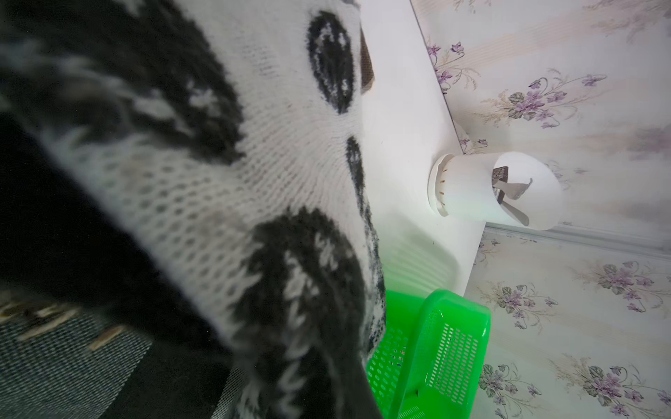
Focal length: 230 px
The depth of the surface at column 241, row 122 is 0.07 metres.
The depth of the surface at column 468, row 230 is 0.63 metres.
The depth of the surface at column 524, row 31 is 0.34 metres.
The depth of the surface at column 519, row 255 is 0.72 metres.
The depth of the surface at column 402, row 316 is 0.32 metres.
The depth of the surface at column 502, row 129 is 0.50 metres.
